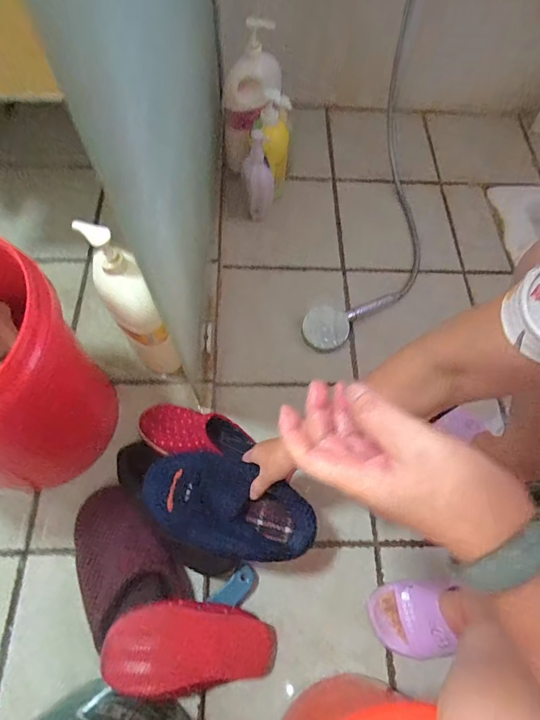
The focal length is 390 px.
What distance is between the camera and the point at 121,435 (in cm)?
72.3

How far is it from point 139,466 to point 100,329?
31.7cm

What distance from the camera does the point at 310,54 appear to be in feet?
3.486

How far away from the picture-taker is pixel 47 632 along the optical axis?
60.1 centimetres

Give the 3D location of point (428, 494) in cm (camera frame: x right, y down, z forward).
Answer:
(7.6, 6.5, 18.8)

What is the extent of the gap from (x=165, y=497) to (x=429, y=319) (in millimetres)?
808

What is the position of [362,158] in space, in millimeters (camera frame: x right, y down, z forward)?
(266, -578, 1122)

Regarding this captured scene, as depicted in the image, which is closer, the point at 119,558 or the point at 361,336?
the point at 119,558

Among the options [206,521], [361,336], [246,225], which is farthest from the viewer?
[361,336]

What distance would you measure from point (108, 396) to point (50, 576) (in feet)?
0.991

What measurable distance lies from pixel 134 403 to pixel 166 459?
0.184 metres

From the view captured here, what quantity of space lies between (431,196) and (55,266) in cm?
93.7

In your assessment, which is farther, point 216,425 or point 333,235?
point 333,235

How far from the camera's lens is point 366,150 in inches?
43.43

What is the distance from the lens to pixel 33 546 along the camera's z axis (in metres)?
0.648

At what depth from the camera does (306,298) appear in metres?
0.919

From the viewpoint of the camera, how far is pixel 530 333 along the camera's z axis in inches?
10.94

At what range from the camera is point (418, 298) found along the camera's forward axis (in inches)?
39.33

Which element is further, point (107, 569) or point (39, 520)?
point (39, 520)

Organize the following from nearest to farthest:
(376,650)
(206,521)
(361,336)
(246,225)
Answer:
(206,521)
(376,650)
(246,225)
(361,336)

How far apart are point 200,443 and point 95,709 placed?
0.331 meters

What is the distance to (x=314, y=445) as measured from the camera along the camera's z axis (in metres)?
0.247

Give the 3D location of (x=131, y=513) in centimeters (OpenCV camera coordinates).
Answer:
(-22.4, 24.8, 63.3)
